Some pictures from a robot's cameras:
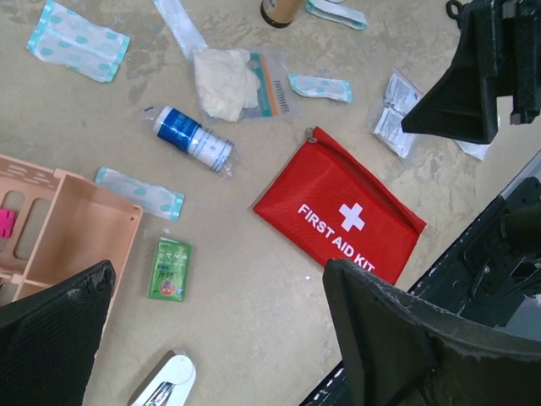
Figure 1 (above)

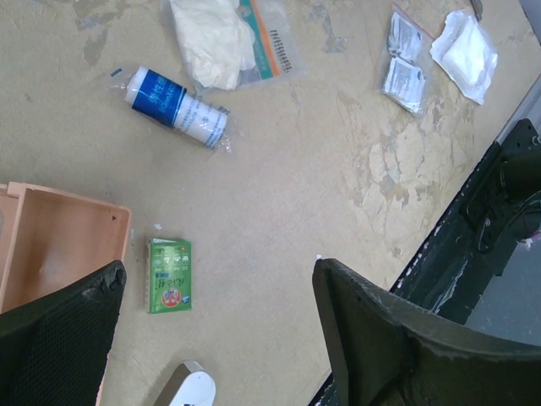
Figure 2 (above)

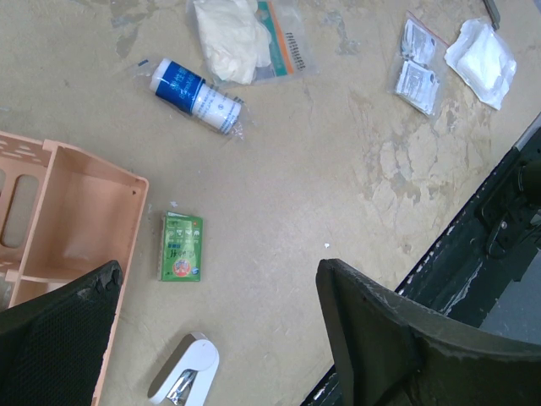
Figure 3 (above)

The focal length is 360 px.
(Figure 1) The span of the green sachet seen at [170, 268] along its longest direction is 5.7 cm.
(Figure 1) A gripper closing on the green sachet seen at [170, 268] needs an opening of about 3.4 cm.
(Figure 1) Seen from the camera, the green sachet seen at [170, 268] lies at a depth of 34.8 cm.
